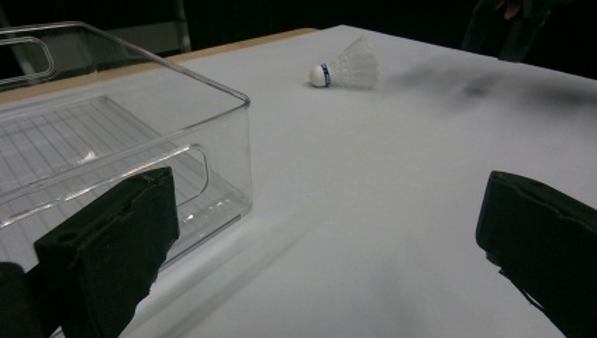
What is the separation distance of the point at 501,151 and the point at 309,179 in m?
0.189

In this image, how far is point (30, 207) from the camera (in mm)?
102

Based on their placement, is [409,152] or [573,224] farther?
[409,152]

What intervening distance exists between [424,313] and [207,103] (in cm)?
16.9

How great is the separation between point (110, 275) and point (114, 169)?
6.9 centimetres

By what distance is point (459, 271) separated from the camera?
175mm

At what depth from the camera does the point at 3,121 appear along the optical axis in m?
0.281

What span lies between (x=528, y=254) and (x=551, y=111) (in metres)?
0.393

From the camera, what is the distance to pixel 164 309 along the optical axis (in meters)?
0.148

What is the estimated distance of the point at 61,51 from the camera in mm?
303

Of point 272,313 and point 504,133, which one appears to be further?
point 504,133

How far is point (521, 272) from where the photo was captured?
73 mm

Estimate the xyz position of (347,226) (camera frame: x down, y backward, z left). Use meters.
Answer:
(0.037, -0.199, -0.031)

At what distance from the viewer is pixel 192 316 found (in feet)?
0.480

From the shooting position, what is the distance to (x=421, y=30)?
672mm

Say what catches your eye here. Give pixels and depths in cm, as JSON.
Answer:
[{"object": "shuttlecock", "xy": [345, 68], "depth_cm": 38.7}]

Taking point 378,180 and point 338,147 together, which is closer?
point 378,180

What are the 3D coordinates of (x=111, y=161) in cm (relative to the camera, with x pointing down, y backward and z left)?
(-0.3, -11.6, 7.1)
